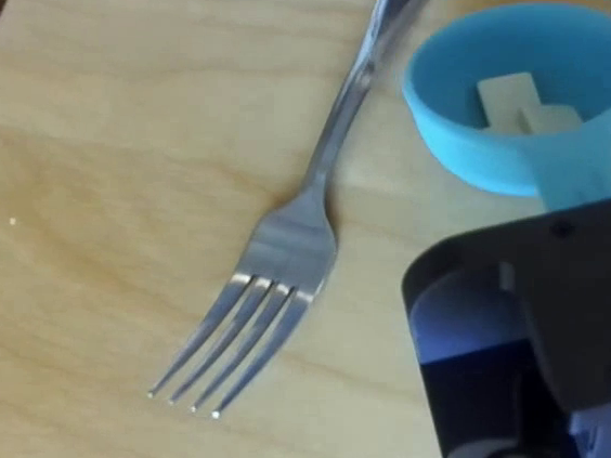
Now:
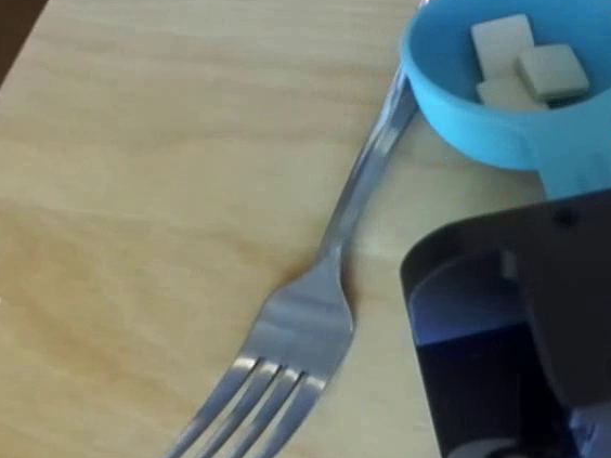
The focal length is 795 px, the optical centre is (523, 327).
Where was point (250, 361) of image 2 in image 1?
[246, 276]
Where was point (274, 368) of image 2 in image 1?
[267, 283]
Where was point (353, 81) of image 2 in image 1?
[333, 19]
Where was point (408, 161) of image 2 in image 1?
[385, 96]
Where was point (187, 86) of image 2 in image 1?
[177, 20]
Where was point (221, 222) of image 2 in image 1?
[214, 151]
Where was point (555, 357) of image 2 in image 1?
moved
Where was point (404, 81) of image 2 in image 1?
[380, 20]
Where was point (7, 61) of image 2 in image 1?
out of view
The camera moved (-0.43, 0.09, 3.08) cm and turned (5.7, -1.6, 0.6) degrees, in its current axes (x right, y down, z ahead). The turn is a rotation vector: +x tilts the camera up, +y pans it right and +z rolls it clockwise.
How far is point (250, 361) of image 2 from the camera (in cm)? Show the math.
In image 1: (246, 276)
Lens distortion: small
Without the rotation = (246, 276) rotated by (-5.7, 1.6, -0.6) degrees = (271, 358)
Shift in x = 271 - 250 = 21 px
Pixels from centre = 271 - 523 = -252 px
Depth = (focal length * move right - pixels from centre * move ahead) / shift = (795 * (-0.43) - (-252) * 3.08) / 21 = (-341.85 - (-776.16)) / 21 = 434.31 / 21 = 20.7 cm
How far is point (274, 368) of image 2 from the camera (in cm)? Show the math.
In image 1: (267, 283)
Lens distortion: small
Without the rotation = (267, 283) rotated by (-5.7, 1.6, -0.6) degrees = (291, 365)
Shift in x = 291 - 274 = 17 px
Pixels from centre = 291 - 523 = -232 px
Depth = (focal length * move right - pixels from centre * move ahead) / shift = (795 * (-0.43) - (-232) * 3.08) / 17 = (-341.85 - (-714.56)) / 17 = 372.71 / 17 = 21.9 cm
